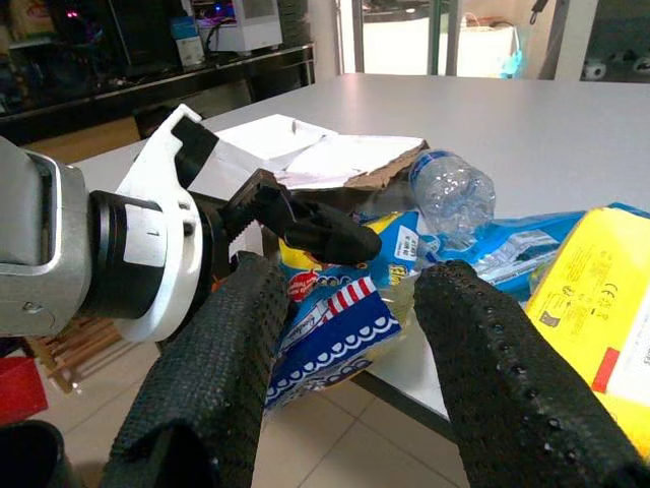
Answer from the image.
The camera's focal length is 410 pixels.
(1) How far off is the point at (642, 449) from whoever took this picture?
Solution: 141 mm
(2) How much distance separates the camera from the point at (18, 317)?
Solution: 129 mm
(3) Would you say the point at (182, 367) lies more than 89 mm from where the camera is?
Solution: no
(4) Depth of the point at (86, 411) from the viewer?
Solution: 1021 mm
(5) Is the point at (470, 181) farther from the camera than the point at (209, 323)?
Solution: yes
